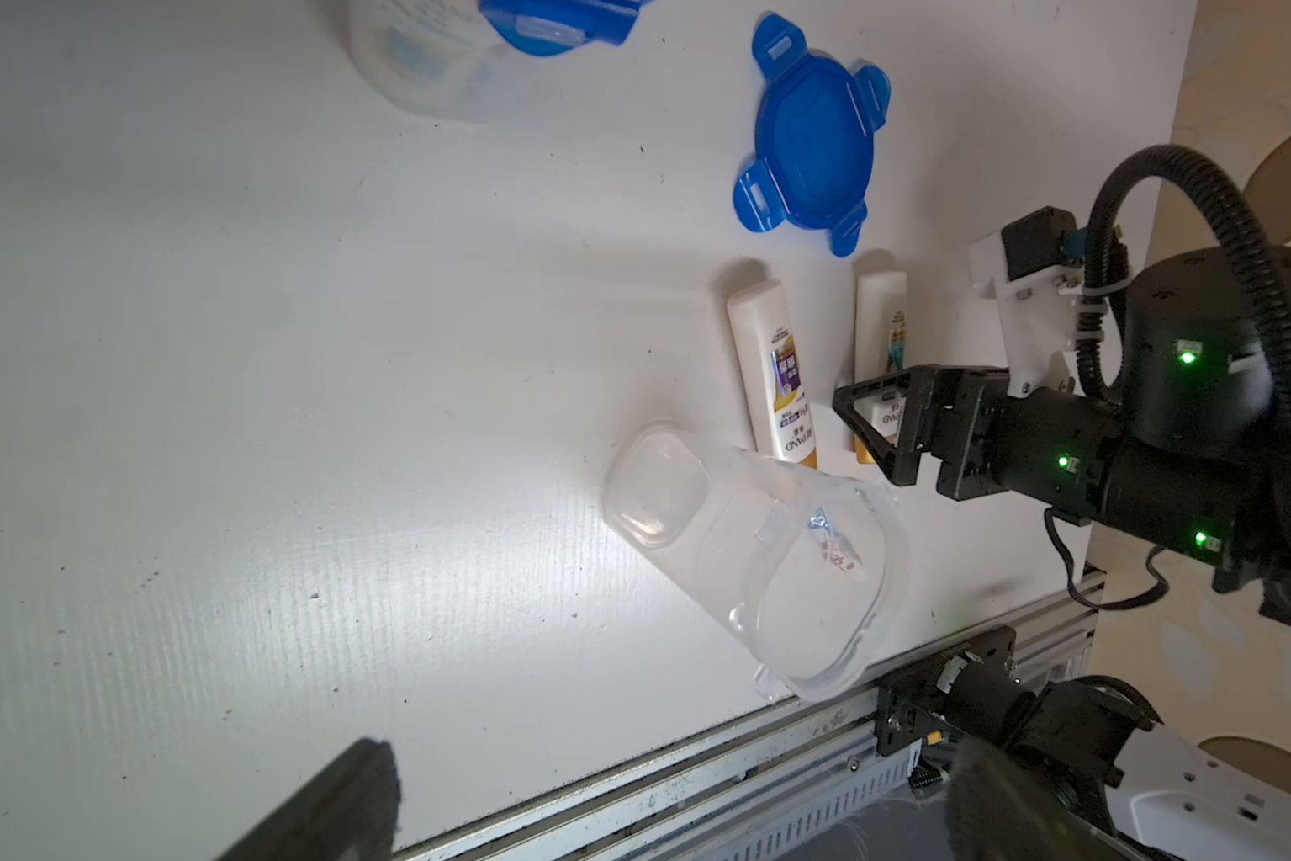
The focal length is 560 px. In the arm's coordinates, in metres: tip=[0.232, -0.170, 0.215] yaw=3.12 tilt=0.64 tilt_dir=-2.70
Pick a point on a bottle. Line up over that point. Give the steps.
Bottle: pixel (761, 323)
Where the gripper would land: (431, 493)
Gap right in the image ≈ 0.172 m
Gap up in the image ≈ 0.071 m
Image right, in the arm's axes = (cos(yaw), sin(yaw)) = (cos(3.12), sin(3.12)) = (-1.000, 0.022)
Image up, in the arm's axes = (-sin(yaw), cos(yaw)) = (-0.022, -1.000)
Move = gap right × image right + gap up × image up = 0.172 × (-1.000, 0.022) + 0.071 × (-0.022, -1.000) = (-0.174, -0.067) m
Goal = tip + move = (0.232, -0.170) + (-0.174, -0.067) = (0.058, -0.237) m
Distance to move = √((-0.174)² + (-0.067)²) = 0.186 m
Lined up already (within 0.02 m)? 0.186 ≥ 0.02, so no
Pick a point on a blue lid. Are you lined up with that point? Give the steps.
Blue lid: pixel (822, 109)
Where the gripper would land: (431, 493)
Gap right in the image ≈ 0.222 m
Gap up in the image ≈ 0.184 m
Image right, in the arm's axes = (cos(yaw), sin(yaw)) = (cos(3.12), sin(3.12)) = (-1.000, 0.022)
Image up, in the arm's axes = (-sin(yaw), cos(yaw)) = (-0.022, -1.000)
Move = gap right × image right + gap up × image up = 0.222 × (-1.000, 0.022) + 0.184 × (-0.022, -1.000) = (-0.226, -0.179) m
Goal = tip + move = (0.232, -0.170) + (-0.226, -0.179) = (0.006, -0.349) m
Distance to move = √((-0.226)² + (-0.179)²) = 0.288 m
Lined up (within 0.02 m)? 0.288 ≥ 0.02, so no
